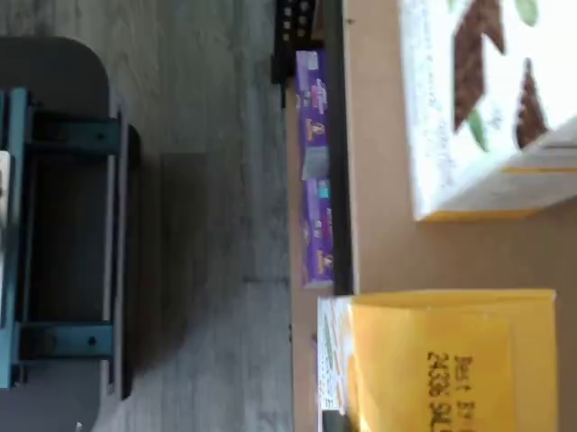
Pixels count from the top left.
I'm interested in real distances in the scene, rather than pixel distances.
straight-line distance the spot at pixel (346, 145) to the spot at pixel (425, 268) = 76 mm
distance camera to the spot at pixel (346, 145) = 287 mm
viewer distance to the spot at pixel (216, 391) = 942 mm
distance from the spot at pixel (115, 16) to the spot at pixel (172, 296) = 557 mm
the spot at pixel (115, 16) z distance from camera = 1064 mm
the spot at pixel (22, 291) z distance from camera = 594 mm
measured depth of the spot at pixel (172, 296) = 969 mm
